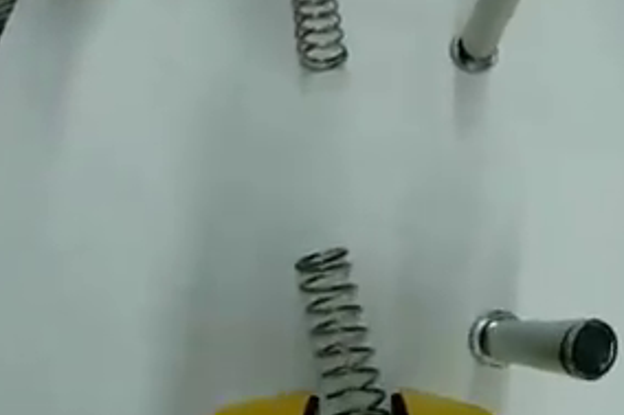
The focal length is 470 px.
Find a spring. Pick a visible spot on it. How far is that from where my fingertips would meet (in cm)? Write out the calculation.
Where the fingertips would meet: at (352, 410), depth ≈ 12.5 cm
Spring: at (341, 345), depth ≈ 12.4 cm
Forward = object depth - fingertip depth = 12.4 - 12.5 = -0.1 cm
Right of the fingertips ≈ -0.3 cm
Down from the fingertips ≈ -2.1 cm
Total distance = sqrt(forward^2 + right^2 + down^2) = sqrt((-0.1)^2 + (-0.3)^2 + (-2.1)^2) = 2.1 cm
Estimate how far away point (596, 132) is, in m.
0.143
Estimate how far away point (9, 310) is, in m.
0.127
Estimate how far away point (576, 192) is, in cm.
13.7
